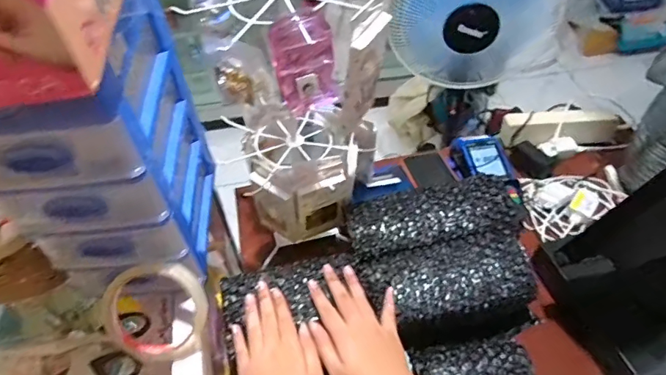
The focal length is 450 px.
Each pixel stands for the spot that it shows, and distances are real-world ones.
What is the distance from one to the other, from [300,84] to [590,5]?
7.645 ft

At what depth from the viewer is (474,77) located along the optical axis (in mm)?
1835

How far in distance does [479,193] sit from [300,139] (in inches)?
9.89

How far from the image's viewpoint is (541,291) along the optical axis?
0.709 metres

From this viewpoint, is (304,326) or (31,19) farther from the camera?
(304,326)

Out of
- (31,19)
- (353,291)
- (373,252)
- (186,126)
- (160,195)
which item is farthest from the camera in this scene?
(373,252)

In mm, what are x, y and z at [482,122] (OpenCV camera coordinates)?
(617, -268, 1939)

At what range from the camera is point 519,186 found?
0.822m

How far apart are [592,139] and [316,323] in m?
0.663

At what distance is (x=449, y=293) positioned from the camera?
54.9 cm

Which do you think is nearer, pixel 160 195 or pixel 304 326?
pixel 160 195

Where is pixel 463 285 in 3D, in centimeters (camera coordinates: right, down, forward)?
(15.4, 11.7, 55.3)

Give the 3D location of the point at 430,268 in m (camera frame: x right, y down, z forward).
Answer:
(0.118, 0.101, 0.567)

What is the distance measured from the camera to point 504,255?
0.564 metres

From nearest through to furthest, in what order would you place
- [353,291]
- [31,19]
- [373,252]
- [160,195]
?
[31,19] < [160,195] < [353,291] < [373,252]

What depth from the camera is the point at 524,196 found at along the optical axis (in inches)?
31.73

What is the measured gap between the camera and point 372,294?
541 millimetres

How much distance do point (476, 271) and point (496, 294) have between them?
33mm

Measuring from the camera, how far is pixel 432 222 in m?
0.600

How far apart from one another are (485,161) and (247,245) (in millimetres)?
442

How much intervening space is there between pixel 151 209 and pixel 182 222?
0.044 metres

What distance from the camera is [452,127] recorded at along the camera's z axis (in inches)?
63.78

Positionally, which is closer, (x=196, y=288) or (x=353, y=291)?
(x=196, y=288)
